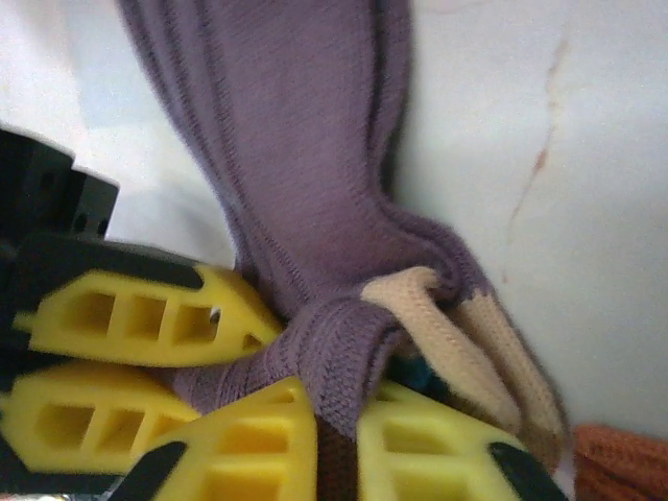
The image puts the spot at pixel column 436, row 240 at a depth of 83 millimeters.
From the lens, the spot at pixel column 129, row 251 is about 96 millimeters away.
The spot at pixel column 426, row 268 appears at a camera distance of 80 millimeters.
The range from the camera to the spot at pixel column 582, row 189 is 64 millimeters.
